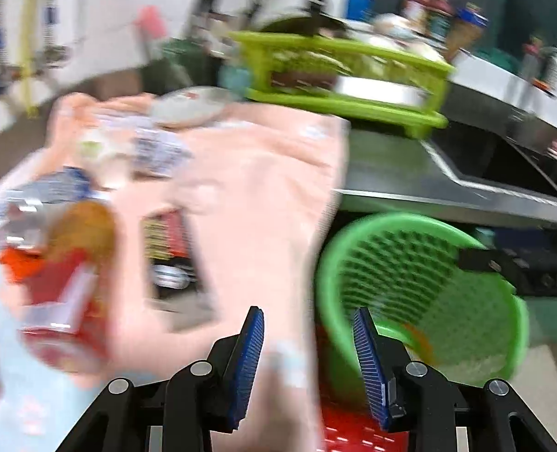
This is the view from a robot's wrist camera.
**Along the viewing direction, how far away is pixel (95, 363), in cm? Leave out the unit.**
15.6

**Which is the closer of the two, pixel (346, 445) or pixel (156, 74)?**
pixel (346, 445)

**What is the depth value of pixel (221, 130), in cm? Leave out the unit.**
46.8

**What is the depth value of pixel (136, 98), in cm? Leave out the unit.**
52.3

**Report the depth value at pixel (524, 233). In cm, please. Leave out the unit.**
18.0

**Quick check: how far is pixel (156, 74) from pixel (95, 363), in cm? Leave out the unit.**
63.2

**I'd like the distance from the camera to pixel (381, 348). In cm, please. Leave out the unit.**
8.4

